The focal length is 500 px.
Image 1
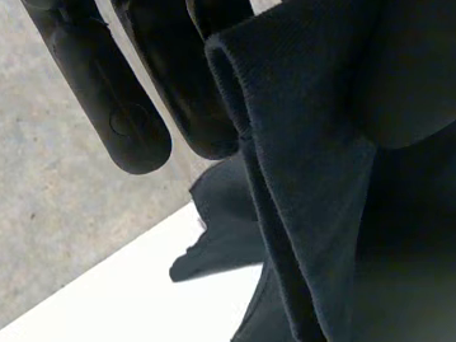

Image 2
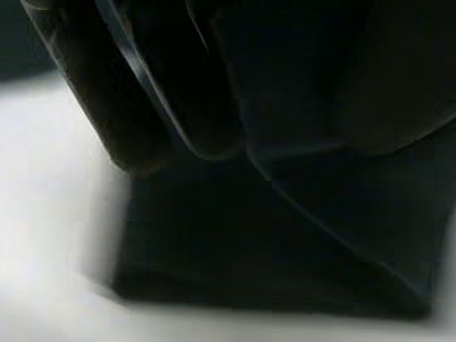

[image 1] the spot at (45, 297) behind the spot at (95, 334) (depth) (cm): 21.2
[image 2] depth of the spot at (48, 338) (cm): 28.2
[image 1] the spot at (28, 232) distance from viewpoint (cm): 65.6
